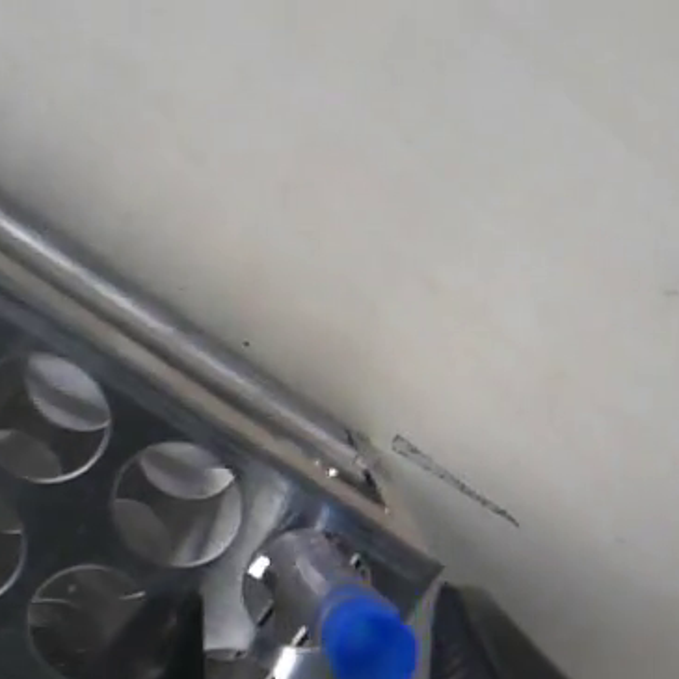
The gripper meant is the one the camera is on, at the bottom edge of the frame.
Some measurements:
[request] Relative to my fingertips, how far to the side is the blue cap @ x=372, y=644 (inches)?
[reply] Right: 0.3 inches
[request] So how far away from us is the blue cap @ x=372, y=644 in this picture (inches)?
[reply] 4.8 inches
